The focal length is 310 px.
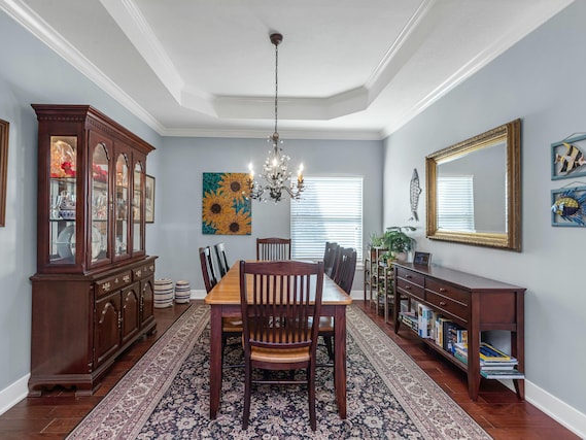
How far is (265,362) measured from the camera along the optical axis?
6.35 feet

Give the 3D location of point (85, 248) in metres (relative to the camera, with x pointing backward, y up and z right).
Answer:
(-2.28, -0.22, -1.56)

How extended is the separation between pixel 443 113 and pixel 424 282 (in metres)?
1.85

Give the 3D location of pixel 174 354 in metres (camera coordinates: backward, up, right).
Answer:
(-2.92, -1.28, -1.13)

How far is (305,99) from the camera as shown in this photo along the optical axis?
14.5 feet

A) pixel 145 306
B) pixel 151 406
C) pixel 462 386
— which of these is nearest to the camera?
pixel 151 406

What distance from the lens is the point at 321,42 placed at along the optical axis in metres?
2.95

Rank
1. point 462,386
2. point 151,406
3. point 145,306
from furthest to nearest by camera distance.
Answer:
point 145,306 > point 462,386 > point 151,406

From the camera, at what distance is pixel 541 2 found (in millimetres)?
2156

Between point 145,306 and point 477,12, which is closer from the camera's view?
point 477,12

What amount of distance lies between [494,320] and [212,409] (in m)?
2.06

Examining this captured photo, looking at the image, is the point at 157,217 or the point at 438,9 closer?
the point at 438,9

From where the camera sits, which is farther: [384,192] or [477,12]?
[384,192]

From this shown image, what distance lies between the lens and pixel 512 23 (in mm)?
2368

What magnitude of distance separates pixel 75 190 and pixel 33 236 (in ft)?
1.49

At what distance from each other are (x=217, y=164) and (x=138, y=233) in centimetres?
206

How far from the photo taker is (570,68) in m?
2.05

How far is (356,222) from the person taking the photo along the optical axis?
5250mm

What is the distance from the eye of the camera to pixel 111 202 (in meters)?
2.64

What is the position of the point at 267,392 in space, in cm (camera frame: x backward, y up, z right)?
(-234, -129, -20)

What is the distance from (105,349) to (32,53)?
7.62 feet

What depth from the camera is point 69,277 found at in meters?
2.21

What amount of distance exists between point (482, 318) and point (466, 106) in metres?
1.98
